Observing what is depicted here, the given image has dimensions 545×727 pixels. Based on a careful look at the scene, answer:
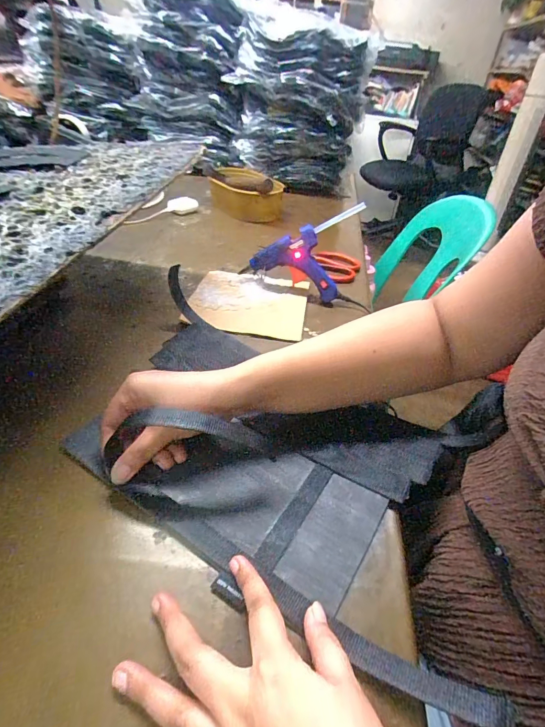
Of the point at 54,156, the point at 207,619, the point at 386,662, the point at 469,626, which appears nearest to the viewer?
the point at 386,662

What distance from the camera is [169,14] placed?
81.1 centimetres

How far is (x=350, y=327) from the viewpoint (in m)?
0.349

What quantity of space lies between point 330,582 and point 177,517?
0.119m

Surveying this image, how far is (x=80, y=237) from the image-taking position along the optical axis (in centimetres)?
28.4

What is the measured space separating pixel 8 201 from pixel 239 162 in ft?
2.481

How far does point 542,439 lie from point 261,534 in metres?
0.194

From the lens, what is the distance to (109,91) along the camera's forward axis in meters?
0.957

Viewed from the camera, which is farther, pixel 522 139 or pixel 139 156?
pixel 522 139

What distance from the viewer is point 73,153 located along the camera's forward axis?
0.446 metres

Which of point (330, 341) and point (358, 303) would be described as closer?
point (330, 341)

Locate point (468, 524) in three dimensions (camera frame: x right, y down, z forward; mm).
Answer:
(163, 134, 301)

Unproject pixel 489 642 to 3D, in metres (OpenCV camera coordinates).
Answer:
(0.153, 0.196, 0.252)

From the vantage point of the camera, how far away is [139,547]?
0.268 metres

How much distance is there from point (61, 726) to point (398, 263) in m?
1.075

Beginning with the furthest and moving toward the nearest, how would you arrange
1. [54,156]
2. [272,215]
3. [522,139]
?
1. [522,139]
2. [272,215]
3. [54,156]

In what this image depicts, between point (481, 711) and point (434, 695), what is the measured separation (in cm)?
2.3

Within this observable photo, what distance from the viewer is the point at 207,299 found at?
51.9 cm

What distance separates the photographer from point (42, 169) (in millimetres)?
423

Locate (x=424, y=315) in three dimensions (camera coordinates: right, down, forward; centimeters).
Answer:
(14.1, -4.4, 33.8)

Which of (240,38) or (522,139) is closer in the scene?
(240,38)

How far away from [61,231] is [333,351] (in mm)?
231

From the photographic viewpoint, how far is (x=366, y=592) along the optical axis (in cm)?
25.2
